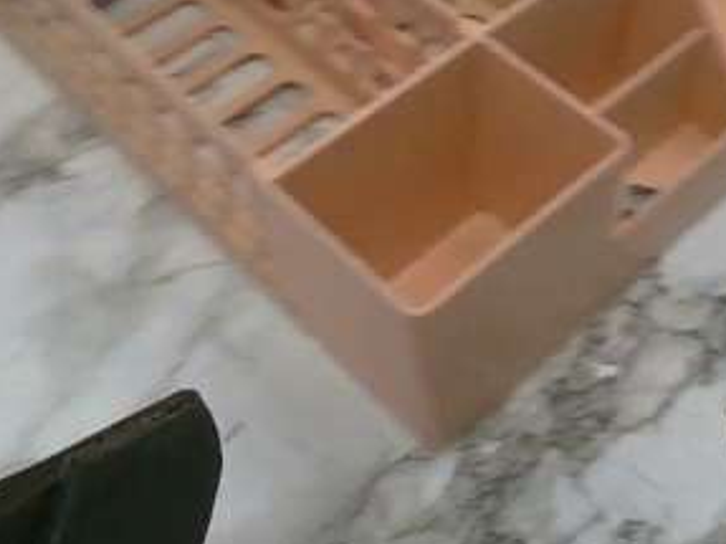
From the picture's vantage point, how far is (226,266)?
37.6cm

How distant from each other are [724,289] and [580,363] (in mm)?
61

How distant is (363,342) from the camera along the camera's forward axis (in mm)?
303

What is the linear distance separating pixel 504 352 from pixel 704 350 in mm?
78

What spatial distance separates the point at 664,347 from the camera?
13.19 inches

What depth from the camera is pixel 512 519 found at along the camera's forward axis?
1.014 feet

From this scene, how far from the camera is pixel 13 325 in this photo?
37.3cm

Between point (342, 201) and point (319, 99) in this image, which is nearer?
point (342, 201)

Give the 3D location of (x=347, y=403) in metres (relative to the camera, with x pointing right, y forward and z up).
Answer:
(-0.004, 0.339, -0.044)

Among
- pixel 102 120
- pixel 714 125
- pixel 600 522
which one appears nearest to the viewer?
pixel 600 522

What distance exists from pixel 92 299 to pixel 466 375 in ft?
0.491

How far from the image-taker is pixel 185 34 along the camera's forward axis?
0.442 metres

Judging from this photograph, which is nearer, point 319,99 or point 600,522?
point 600,522

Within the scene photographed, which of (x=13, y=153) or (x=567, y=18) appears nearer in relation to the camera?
(x=567, y=18)

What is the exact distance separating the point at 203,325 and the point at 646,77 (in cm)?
17.6

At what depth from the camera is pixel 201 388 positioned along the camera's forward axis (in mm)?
350

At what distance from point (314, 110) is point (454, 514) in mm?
179

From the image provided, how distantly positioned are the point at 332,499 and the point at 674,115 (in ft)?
0.610

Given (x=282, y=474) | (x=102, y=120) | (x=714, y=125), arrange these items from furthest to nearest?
1. (x=102, y=120)
2. (x=714, y=125)
3. (x=282, y=474)

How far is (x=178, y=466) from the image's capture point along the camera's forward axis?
0.135 m

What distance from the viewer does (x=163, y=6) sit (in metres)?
0.454

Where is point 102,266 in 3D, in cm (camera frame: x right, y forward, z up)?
(-9.4, 38.3, 0.2)

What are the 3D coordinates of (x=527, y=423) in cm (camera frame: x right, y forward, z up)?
(5.5, 32.6, -5.1)
